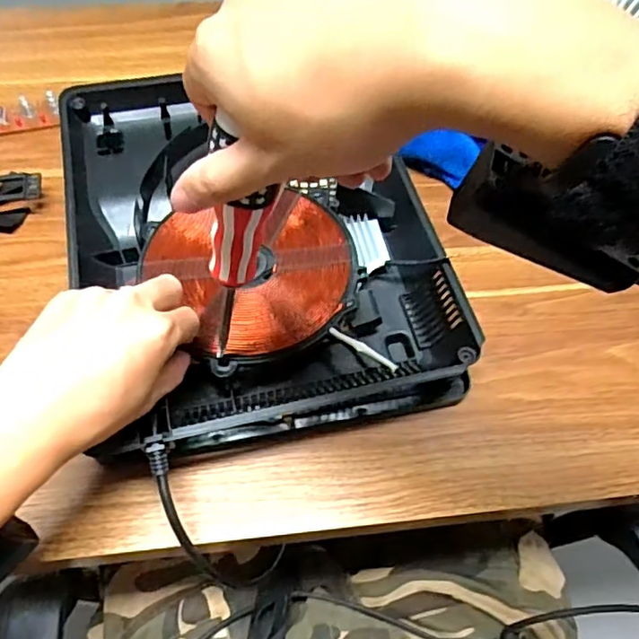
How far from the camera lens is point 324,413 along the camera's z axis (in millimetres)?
431

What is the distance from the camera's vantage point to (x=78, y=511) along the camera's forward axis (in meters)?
0.391

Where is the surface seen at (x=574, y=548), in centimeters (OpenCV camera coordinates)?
(33.5, 30.1, 77.0)

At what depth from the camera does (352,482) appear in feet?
1.344

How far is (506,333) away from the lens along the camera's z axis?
475 mm

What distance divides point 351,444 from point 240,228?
0.208 m

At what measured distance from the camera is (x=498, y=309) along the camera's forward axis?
0.491m

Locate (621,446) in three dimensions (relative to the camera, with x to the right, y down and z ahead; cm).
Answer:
(22.2, 9.3, 43.1)

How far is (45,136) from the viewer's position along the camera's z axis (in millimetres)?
566

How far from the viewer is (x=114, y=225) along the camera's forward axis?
1.597 ft

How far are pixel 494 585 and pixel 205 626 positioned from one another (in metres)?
0.256

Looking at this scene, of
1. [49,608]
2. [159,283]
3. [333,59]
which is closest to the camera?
[333,59]

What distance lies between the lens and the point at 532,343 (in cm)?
47.5

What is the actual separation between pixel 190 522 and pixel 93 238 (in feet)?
0.774

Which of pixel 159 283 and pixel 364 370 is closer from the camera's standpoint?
pixel 159 283

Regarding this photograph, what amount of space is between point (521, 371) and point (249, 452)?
21.9 centimetres

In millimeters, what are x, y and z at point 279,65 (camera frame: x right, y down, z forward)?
(-13, -81, 188)

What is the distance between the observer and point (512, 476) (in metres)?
0.417

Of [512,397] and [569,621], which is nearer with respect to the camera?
[512,397]

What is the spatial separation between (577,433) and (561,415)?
1.7cm

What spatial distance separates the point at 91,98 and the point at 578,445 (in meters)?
0.500

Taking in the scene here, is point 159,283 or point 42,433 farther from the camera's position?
point 159,283

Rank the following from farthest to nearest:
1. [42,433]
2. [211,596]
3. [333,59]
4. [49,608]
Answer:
[211,596] > [49,608] > [42,433] > [333,59]
